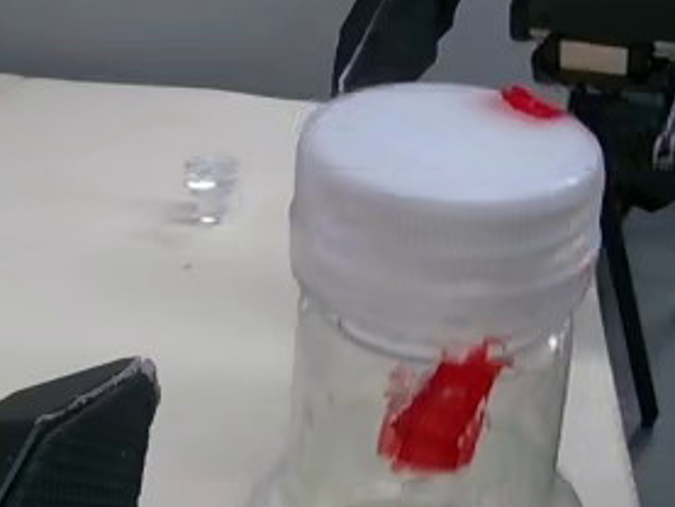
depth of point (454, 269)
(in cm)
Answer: 10.6 cm
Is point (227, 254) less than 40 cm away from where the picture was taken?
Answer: no
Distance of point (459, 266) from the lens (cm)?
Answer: 10.5 cm
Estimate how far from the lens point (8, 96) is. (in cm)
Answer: 67.8 cm
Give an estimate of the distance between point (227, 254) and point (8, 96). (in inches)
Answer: 10.8 in
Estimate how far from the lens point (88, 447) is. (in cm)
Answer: 8.2 cm
